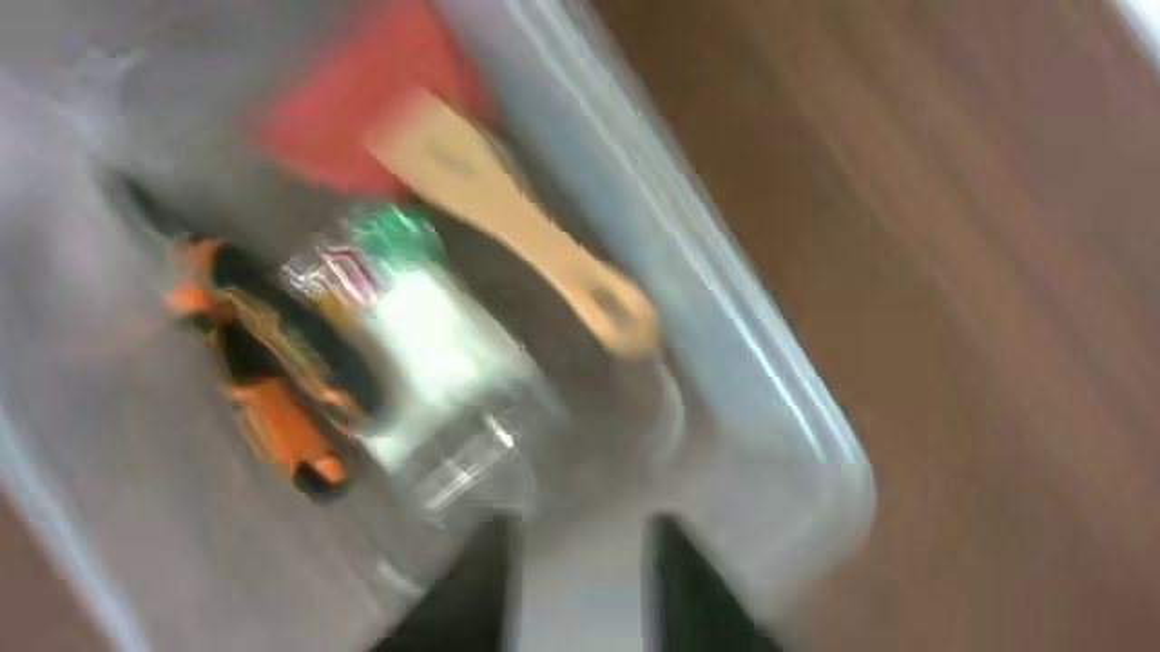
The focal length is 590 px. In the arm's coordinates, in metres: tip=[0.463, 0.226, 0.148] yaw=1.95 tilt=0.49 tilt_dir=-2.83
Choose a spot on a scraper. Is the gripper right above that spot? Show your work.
Scraper: at (390, 91)
Going straight down, the gripper lands at: (561, 429)
Offset right in the picture ≈ -0.072 m
Offset up in the picture ≈ 0.138 m
Picture right, in the arm's axes = (cos(yaw), sin(yaw)) = (cos(1.95), sin(1.95)) = (-0.370, 0.929)
Picture up, in the arm's axes = (-sin(yaw), cos(yaw)) = (-0.929, -0.370)
Move = offset right × picture right + offset up × picture up = -0.072 × (-0.370, 0.929) + 0.138 × (-0.929, -0.370) = (-0.102, -0.118) m
New position = tip + move = (0.463, 0.226) + (-0.102, -0.118) = (0.361, 0.108) m
Length of the move = √((-0.102)² + (-0.118)²) = 0.156 m
Lined up (within 0.02 m)? 0.156 ≥ 0.02, so no
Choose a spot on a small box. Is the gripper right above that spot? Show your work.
Small box: at (426, 345)
Going straight down, the gripper lands at: (561, 429)
Offset right in the picture ≈ -0.050 m
Offset up in the picture ≈ 0.035 m
Picture right, in the arm's axes = (cos(yaw), sin(yaw)) = (cos(1.95), sin(1.95)) = (-0.370, 0.929)
Picture up, in the arm's axes = (-sin(yaw), cos(yaw)) = (-0.929, -0.370)
Move = offset right × picture right + offset up × picture up = -0.050 × (-0.370, 0.929) + 0.035 × (-0.929, -0.370) = (-0.014, -0.059) m
New position = tip + move = (0.463, 0.226) + (-0.014, -0.059) = (0.449, 0.167) m
Length of the move = √((-0.014)² + (-0.059)²) = 0.061 m
Lined up (within 0.02 m)? 0.061 ≥ 0.02, so no
